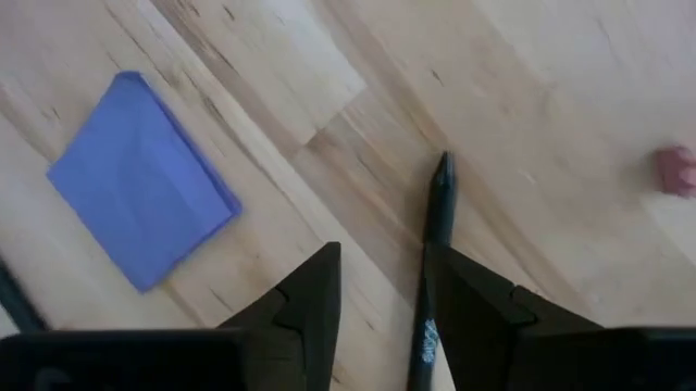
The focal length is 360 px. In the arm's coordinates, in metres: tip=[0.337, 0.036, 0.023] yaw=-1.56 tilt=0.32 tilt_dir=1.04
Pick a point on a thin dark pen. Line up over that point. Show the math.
Thin dark pen: pixel (439, 214)
Spot straight below the gripper: (400, 230)
Gap right in the picture ≈ 0.014 m
Gap up in the picture ≈ 0.009 m
Picture right, in the arm's axes = (cos(yaw), sin(yaw)) = (cos(-1.56), sin(-1.56)) = (0.011, -1.000)
Picture up, in the arm's axes = (-sin(yaw), cos(yaw)) = (1.000, 0.011)
Move = gap right × picture right + gap up × picture up = 0.014 × (0.011, -1.000) + 0.009 × (1.000, 0.011) = (0.009, -0.014) m
Target = tip + move = (0.337, 0.036) + (0.009, -0.014) = (0.346, 0.022) m
Distance to move = √(0.009² + (-0.014)²) = 0.017 m
Lined up before the move (within 0.02 m)? 0.017 < 0.02, so yes
